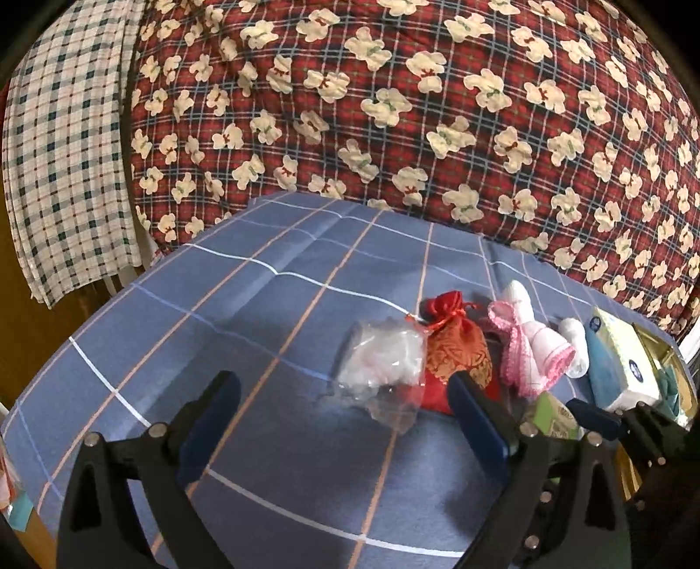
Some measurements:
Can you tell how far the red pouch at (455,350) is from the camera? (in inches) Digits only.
6.5
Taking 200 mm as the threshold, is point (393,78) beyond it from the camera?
yes
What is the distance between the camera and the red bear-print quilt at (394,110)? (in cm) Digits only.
33.0
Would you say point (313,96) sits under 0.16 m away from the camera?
no
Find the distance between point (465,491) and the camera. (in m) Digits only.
0.115
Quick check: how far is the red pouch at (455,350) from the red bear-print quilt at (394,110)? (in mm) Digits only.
363
